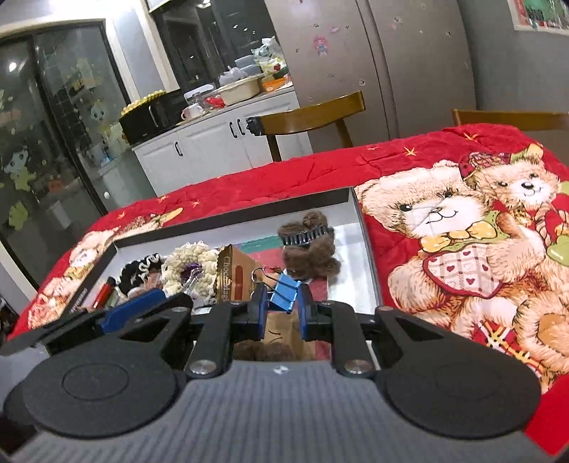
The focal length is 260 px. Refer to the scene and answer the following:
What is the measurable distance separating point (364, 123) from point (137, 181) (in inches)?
72.01

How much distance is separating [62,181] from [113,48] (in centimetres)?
130.7

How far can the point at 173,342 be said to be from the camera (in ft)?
0.224

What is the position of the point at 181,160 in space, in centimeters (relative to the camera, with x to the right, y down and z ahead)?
(-72.3, -48.1, 179.9)

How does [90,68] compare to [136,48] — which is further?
[136,48]

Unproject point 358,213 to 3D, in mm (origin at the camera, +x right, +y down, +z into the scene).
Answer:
(65, -11, 218)

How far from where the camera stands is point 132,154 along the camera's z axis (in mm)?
1939

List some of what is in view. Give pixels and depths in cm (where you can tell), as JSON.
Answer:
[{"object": "box", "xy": [366, 249]}, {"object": "blue binder clip", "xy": [282, 290], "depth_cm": 13.3}, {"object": "brown snack packet", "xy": [234, 274], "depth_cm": 18.6}, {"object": "cloth", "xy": [462, 232], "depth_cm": 19.5}]

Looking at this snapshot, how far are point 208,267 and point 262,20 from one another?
80.19 inches

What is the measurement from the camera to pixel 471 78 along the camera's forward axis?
0.894 m

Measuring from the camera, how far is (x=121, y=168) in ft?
6.125

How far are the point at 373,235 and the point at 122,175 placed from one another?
7.203 feet

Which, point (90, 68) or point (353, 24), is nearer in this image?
point (353, 24)

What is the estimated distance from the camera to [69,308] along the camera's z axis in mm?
227

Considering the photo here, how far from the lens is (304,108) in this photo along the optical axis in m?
0.883

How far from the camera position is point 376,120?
1.141 meters

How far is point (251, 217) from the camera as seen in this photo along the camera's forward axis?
0.272 meters

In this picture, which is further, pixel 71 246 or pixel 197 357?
pixel 71 246
